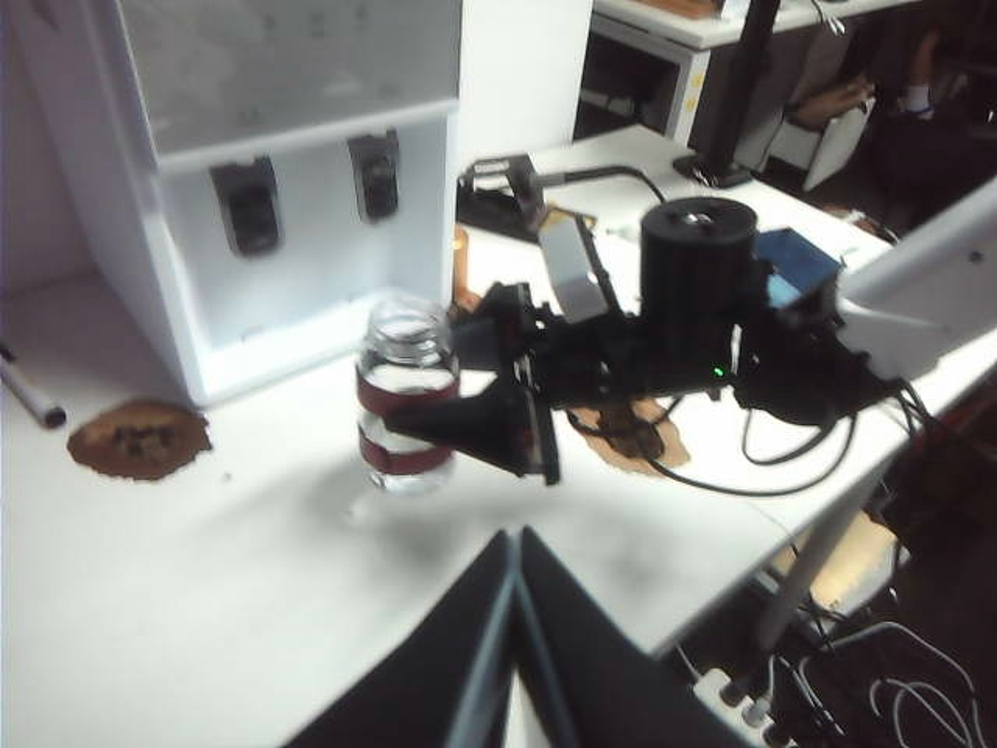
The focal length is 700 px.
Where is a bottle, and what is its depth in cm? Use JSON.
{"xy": [407, 366], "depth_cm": 40.0}
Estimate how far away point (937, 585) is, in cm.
137.0
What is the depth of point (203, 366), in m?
0.570
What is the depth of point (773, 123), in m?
2.291
